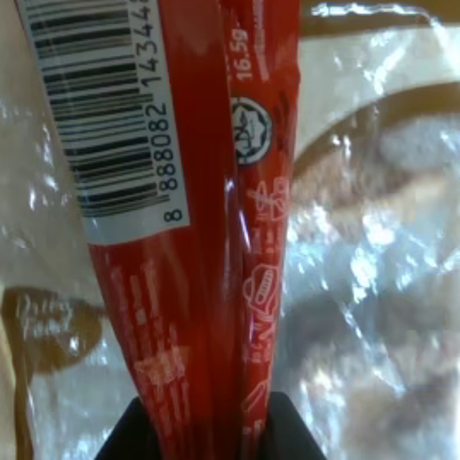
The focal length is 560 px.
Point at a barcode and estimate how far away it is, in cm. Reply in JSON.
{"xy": [88, 5], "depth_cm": 6.1}
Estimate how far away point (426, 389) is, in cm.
10.9
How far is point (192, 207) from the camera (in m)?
0.07
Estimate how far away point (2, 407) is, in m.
0.12
